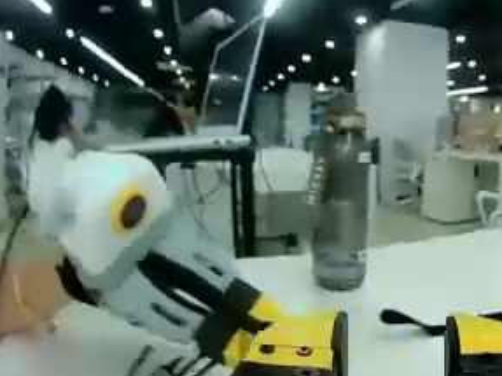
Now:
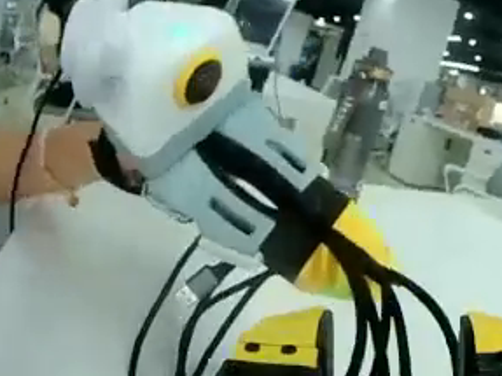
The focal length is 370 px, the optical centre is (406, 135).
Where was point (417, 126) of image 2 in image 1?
[440, 162]
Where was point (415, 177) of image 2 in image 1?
[452, 214]
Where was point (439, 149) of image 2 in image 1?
[469, 179]
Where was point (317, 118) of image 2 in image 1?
hidden
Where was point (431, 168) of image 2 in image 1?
[465, 201]
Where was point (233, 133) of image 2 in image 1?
moved
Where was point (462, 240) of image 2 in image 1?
out of view
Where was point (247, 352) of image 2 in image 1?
on the gripper
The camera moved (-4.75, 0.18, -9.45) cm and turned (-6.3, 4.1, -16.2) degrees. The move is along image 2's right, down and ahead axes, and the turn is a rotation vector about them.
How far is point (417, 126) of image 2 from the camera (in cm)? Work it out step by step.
In image 1: (440, 162)
Lens distortion: small
With the camera's turn undone = (440, 162) rotated by (6.3, -4.1, 16.2) degrees = (411, 126)
Parallax in x = 411 - 417 = -6 px, too small to triangulate
Depth by eye ≈ 403.7 cm
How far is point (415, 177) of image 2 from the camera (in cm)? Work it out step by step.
In image 1: (452, 214)
Lens distortion: small
With the camera's turn undone = (452, 214) rotated by (6.3, -4.1, 16.2) degrees = (407, 178)
Parallax in x = 407 - 415 = -8 px, too small to triangulate
Depth by eye ≈ 397.4 cm
